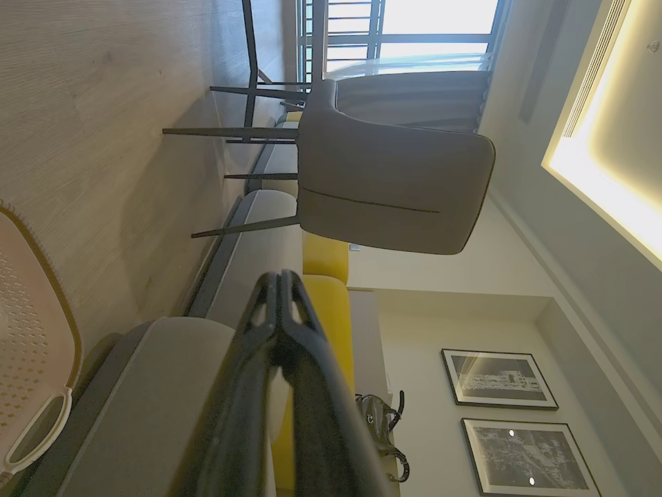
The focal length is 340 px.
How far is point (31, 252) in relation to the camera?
0.363 m

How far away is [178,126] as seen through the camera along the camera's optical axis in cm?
103.6

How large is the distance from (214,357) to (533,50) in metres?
3.914

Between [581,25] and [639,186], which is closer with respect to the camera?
[639,186]

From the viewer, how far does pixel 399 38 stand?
3.604 m

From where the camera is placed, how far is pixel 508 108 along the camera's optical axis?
3534 mm

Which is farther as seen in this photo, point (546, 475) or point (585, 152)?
point (585, 152)

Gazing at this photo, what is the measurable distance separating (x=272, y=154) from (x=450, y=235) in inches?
59.45

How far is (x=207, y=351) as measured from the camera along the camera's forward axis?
67.1 centimetres

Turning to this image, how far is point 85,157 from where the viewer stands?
0.622 m

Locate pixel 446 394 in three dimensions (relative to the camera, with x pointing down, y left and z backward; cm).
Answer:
(104.5, -81.9, -255.2)

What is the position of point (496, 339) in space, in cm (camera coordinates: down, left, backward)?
(73.8, -134.3, -294.3)

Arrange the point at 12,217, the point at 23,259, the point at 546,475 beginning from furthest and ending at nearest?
the point at 546,475, the point at 23,259, the point at 12,217

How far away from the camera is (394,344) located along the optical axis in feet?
9.319

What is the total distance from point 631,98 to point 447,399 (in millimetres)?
2241

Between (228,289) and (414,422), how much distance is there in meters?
1.825

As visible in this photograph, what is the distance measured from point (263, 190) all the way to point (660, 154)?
230.7 centimetres

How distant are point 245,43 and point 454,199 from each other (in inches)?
59.46

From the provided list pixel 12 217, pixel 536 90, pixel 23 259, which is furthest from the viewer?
pixel 536 90

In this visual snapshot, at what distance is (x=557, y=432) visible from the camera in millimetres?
2386

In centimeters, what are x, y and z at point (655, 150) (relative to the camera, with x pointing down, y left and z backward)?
(-56.1, -184.3, -204.2)

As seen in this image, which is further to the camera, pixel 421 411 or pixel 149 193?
pixel 421 411

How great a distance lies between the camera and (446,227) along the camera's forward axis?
104.3 cm
